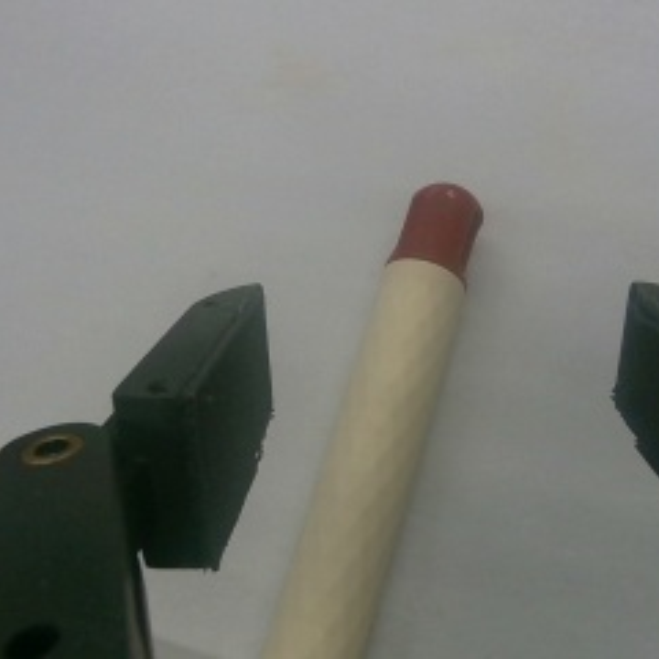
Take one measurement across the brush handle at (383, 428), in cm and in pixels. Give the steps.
Physical span ~ 2.2 cm
Opposite edges: (342, 416), (423, 441)
Span in the image = sqrt((423 - 342)**2 + (441 - 416)**2) = 85 px
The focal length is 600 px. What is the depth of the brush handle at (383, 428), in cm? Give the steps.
Distance from the camera = focal length * physical span / span in the image = 600 * 2.2 / 85 = 15.5 cm
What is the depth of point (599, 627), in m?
0.13
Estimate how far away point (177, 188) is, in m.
0.21
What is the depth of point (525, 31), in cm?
24.1
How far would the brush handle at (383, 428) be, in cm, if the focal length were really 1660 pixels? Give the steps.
Distance from the camera = focal length * physical span / span in the image = 1660 * 2.2 / 85 = 43.0 cm
